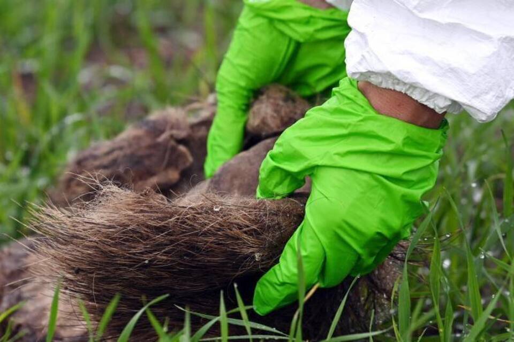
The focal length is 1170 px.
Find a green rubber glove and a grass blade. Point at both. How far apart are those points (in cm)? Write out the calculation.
Green rubber glove: at (345, 191), depth ≈ 90.0 cm
Grass blade: at (471, 271), depth ≈ 92.8 cm
Difference in the image plane ≈ 12.0 cm
Depth difference = 92.8 - 90.0 = 2.8 cm
Straight-line distance = √(difference in the image plane² + depth difference²) = √(12.0² + 2.8²) = 12.3 cm
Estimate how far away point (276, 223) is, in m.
0.954
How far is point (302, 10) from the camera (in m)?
1.071
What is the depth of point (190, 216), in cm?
93.8
